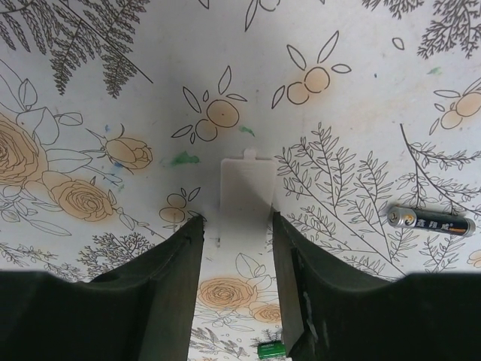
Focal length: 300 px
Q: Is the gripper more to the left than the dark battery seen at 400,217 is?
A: yes
